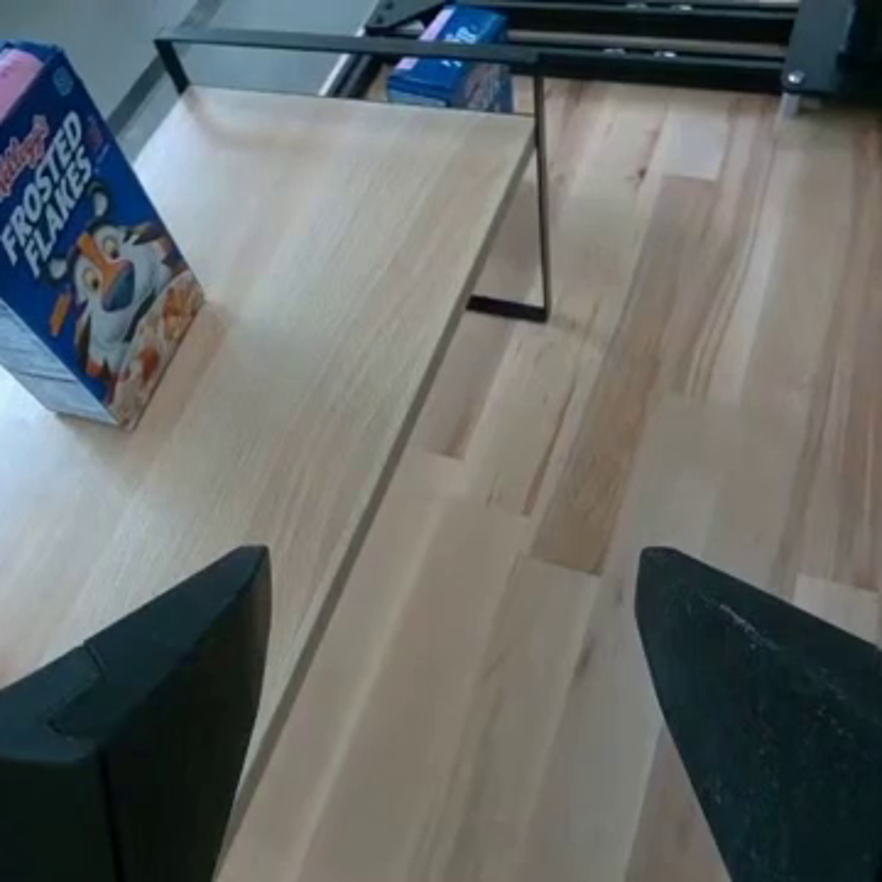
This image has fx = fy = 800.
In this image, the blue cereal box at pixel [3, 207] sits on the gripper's left.
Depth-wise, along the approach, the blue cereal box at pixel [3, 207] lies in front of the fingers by 15.0 centimeters.
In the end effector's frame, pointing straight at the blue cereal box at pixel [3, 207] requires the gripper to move up.
